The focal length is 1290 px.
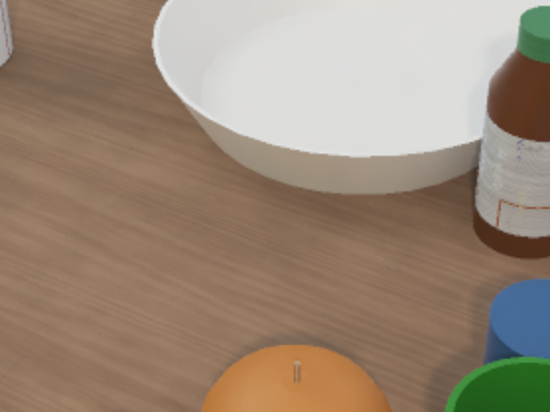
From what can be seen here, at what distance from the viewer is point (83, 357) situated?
62.2 cm

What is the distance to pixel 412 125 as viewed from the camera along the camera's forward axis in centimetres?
75.9

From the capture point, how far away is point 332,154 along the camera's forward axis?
671mm

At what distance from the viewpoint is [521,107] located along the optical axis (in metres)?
0.624

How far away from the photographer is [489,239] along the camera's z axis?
68.1 cm

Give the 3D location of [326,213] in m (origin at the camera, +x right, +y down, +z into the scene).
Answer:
(0.027, 0.004, 0.705)

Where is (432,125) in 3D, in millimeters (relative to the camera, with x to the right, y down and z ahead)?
(91, -47, 759)

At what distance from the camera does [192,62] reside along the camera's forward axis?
0.791 m

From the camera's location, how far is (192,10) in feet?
2.642

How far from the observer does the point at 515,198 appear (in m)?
0.655

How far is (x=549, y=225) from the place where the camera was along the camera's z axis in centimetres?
66.4
